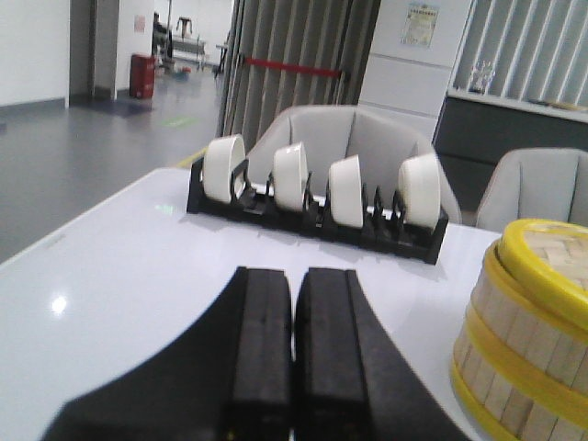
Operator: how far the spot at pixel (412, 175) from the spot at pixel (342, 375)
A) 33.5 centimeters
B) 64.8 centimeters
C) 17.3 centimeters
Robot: B
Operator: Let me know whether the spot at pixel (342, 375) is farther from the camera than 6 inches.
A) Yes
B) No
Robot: B
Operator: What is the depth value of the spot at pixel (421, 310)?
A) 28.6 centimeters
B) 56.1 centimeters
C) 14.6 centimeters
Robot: B
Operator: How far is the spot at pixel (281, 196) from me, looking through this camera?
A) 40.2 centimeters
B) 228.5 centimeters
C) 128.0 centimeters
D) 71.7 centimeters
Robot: D
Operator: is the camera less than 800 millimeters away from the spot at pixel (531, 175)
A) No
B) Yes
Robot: A
